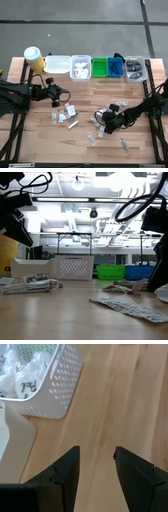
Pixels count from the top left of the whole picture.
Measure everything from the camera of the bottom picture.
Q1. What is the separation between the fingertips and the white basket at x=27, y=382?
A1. 20.6 cm

